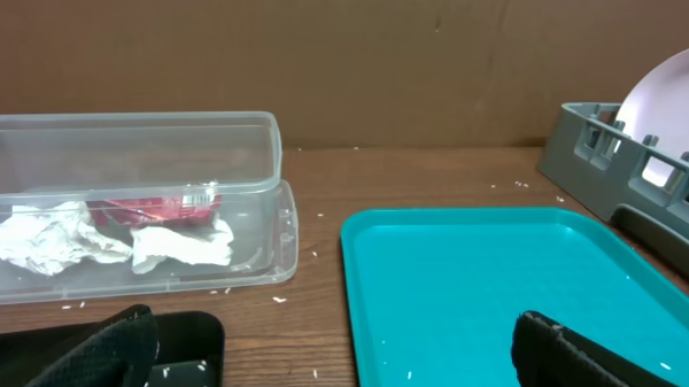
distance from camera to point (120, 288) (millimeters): 323
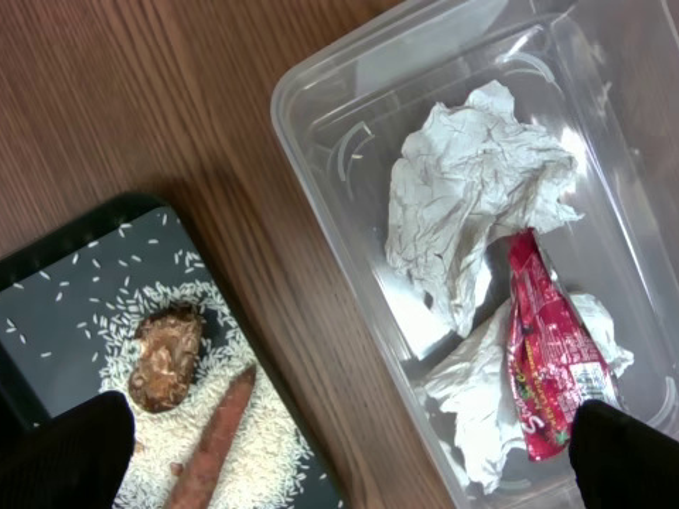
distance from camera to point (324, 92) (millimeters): 221
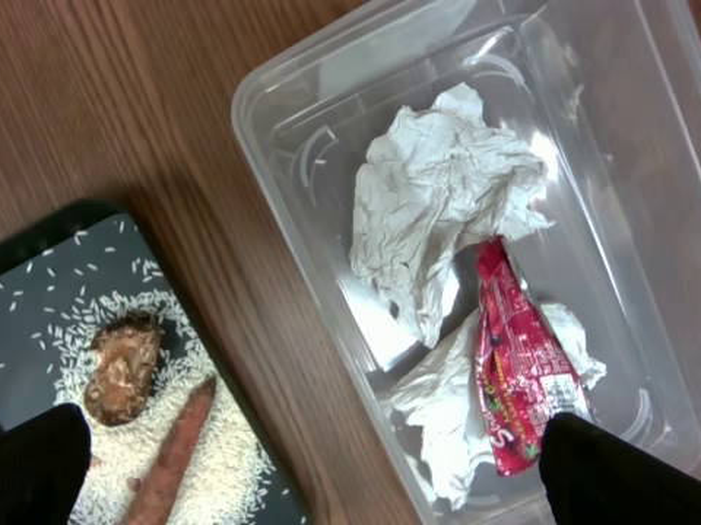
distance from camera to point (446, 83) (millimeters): 292
